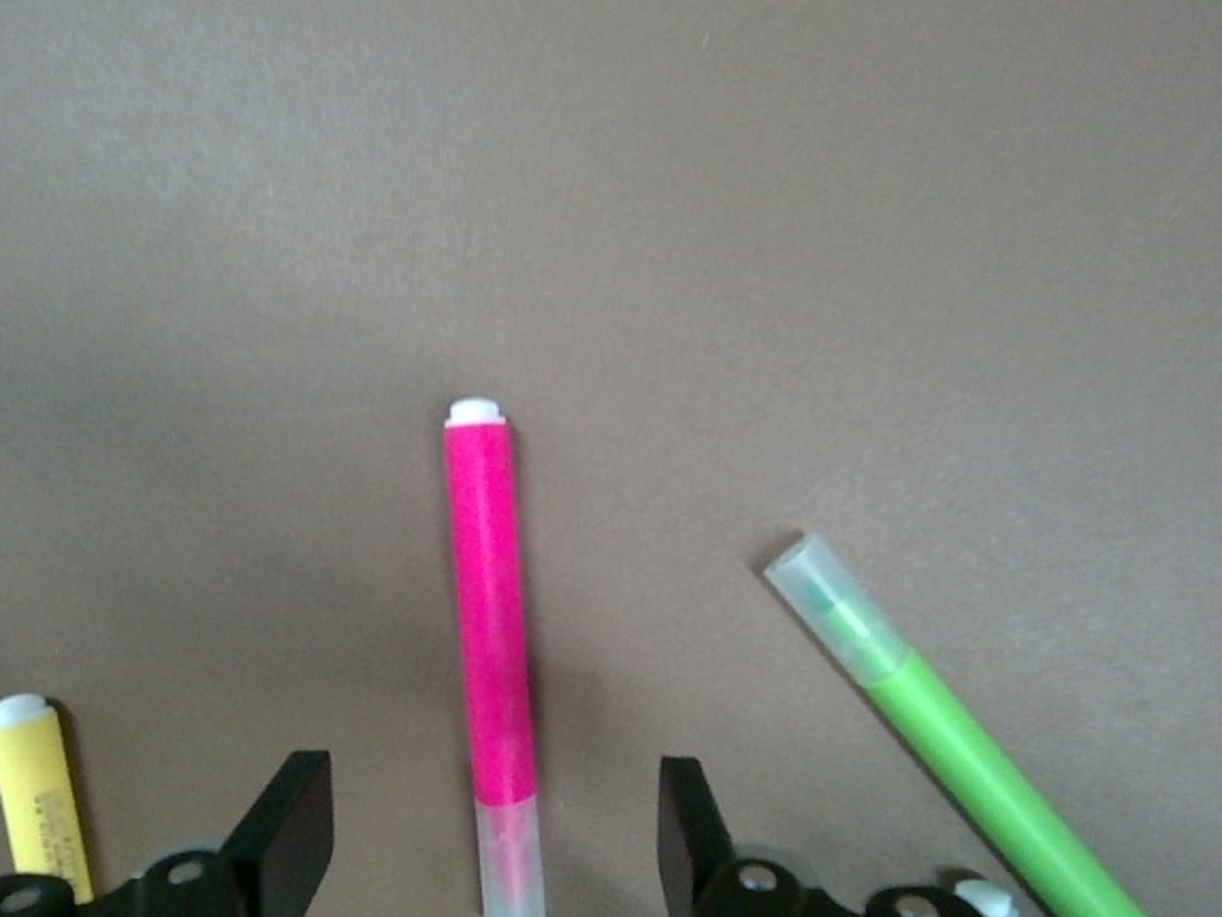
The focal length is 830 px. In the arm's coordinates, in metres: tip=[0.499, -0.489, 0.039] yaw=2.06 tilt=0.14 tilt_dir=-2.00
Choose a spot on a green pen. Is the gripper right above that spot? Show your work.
Green pen: at (977, 792)
Going straight down, the gripper lands at: (516, 774)
Error right in the image ~ 0.106 m
Error up in the image ~ -0.002 m
Image right, in the arm's axes = (cos(yaw), sin(yaw)) = (cos(2.06), sin(2.06)) = (-0.470, 0.883)
Image up, in the arm's axes = (-sin(yaw), cos(yaw)) = (-0.883, -0.470)
Move = error right * image right + error up * image up = 0.106 * (-0.470, 0.883) + (-0.002) * (-0.883, -0.470) = (-0.048, 0.095) m
Goal = tip + move = (0.499, -0.489) + (-0.048, 0.095) = (0.451, -0.394) m
Length of the move = sqrt((-0.048)**2 + 0.095**2) = 0.106 m
Lined up (within 0.02 m)? 0.106 >= 0.02, so no
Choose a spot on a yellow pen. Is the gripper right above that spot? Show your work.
Yellow pen: at (39, 792)
Going straight down, the gripper lands at: (516, 774)
Error right in the image ~ -0.123 m
Error up in the image ~ -0.006 m
Image right, in the arm's axes = (cos(yaw), sin(yaw)) = (cos(2.06), sin(2.06)) = (-0.470, 0.883)
Image up, in the arm's axes = (-sin(yaw), cos(yaw)) = (-0.883, -0.470)
Move = error right * image right + error up * image up = -0.123 * (-0.470, 0.883) + (-0.006) * (-0.883, -0.470) = (0.063, -0.106) m
Goal = tip + move = (0.499, -0.489) + (0.063, -0.106) = (0.562, -0.595) m
Length of the move = sqrt(0.063**2 + (-0.106)**2) = 0.123 m
Lined up (within 0.02 m)? 0.123 >= 0.02, so no
